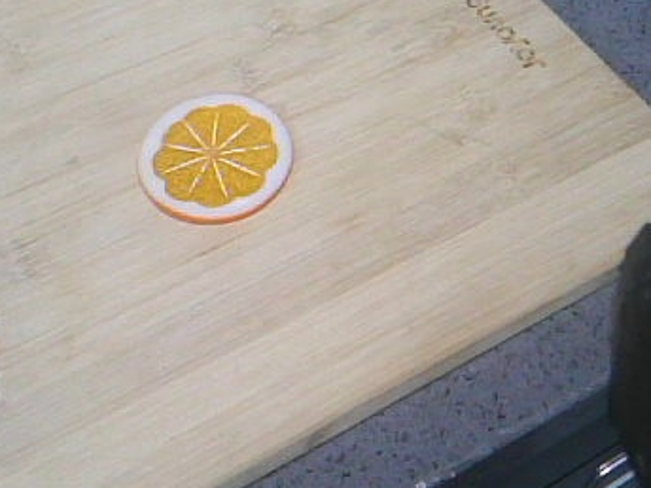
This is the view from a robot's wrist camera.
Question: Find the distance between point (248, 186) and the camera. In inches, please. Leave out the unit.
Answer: 13.3

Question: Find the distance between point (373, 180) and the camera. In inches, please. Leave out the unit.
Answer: 13.5

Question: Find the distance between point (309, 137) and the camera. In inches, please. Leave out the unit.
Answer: 13.9

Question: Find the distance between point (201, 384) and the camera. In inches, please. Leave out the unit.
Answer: 11.9

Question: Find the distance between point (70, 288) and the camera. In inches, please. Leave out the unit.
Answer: 12.6

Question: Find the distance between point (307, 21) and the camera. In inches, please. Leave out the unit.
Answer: 15.2

